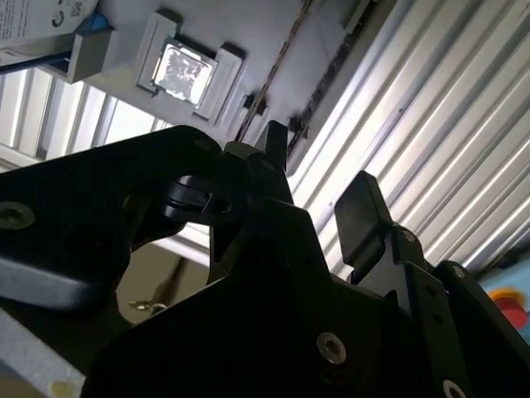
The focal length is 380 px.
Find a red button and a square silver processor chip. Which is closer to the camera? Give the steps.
Red button: at (509, 305), depth: about 31.8 cm
Square silver processor chip: at (183, 73), depth: about 25.9 cm
Compare the depths: 25.9 < 31.8
Closer: square silver processor chip
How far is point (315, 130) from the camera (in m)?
0.286
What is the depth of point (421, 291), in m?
0.088
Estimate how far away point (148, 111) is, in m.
0.285
